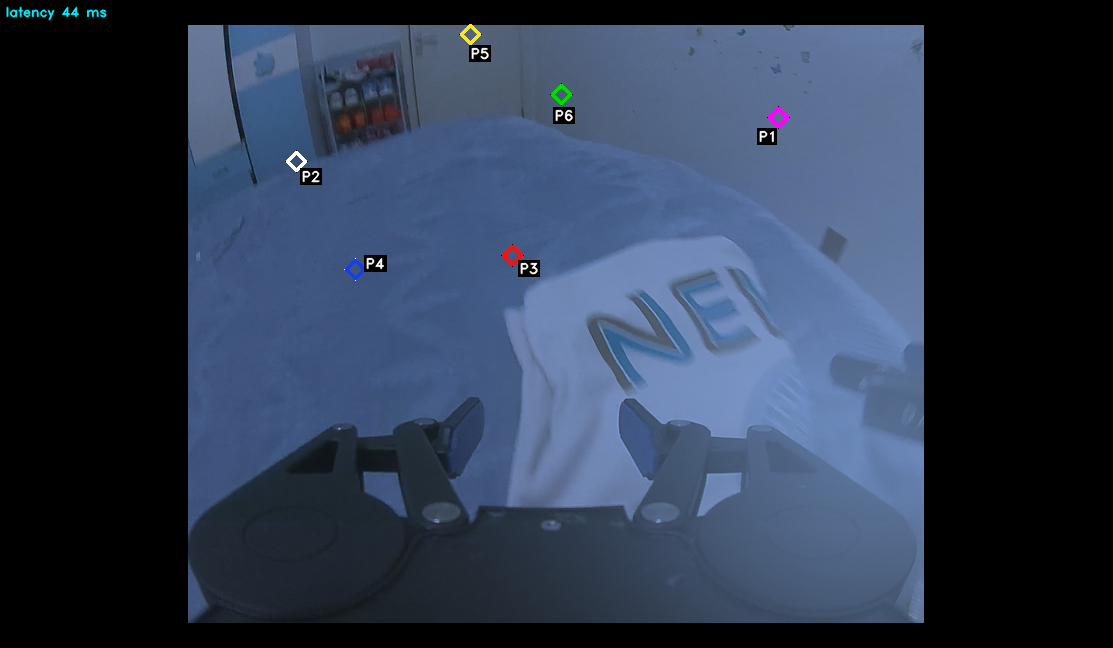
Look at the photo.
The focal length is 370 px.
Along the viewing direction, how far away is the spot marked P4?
0.42 meters
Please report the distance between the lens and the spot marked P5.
2.03 meters
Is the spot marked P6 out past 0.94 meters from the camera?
Yep
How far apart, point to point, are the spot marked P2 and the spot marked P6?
1.69 meters
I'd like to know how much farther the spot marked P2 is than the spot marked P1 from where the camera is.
0.64 meters
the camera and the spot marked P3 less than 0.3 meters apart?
Nope
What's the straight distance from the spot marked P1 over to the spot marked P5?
2.19 meters
